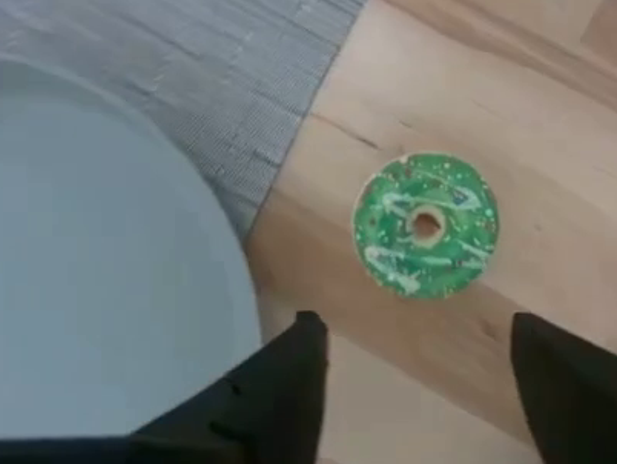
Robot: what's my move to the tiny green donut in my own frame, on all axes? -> 0.6 cm to the right, 0.6 cm up and 5.9 cm forward
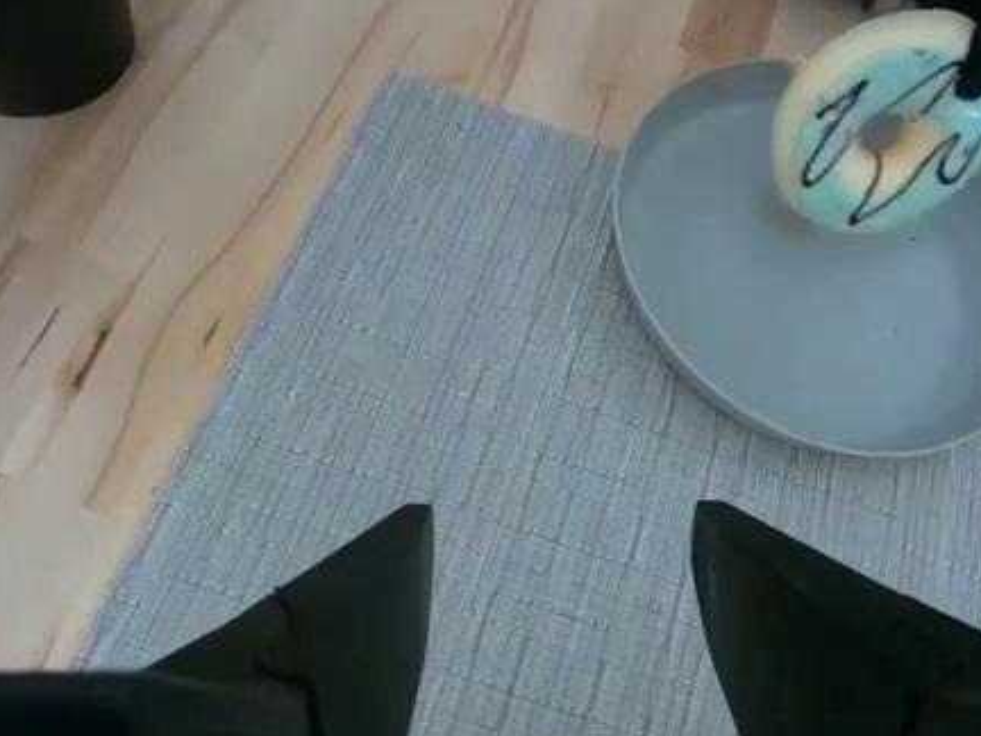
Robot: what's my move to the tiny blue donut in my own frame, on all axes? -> 12.8 cm to the right, 8.1 cm up and 19.5 cm forward
